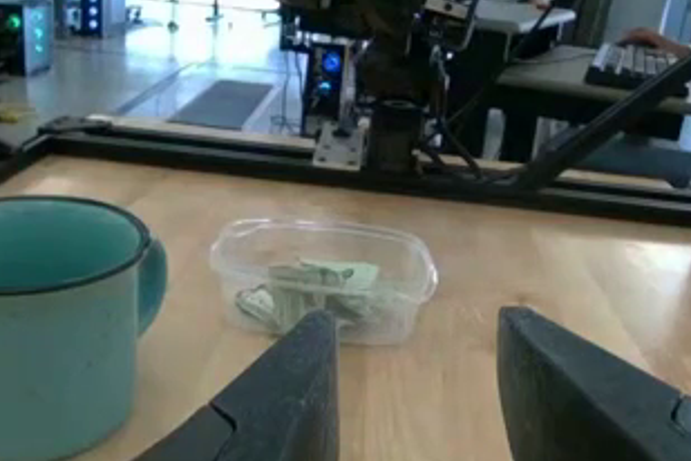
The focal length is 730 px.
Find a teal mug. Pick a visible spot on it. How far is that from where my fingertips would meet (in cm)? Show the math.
Where the fingertips would meet: pixel (413, 331), depth: about 11.0 cm
Teal mug: pixel (23, 318), depth: about 29.7 cm
Forward = object depth - fingertip depth = 29.7 - 11.0 = 18.7 cm
Right of the fingertips: about -14.3 cm
Down from the fingertips: about 2.8 cm
Straight-line distance = sqrt(forward^2 + right^2 + down^2) = sqrt(18.7^2 + (-14.3)^2 + 2.8^2) = 23.7 cm
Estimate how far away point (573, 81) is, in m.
1.151
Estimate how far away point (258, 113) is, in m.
3.716
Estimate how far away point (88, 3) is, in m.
4.681
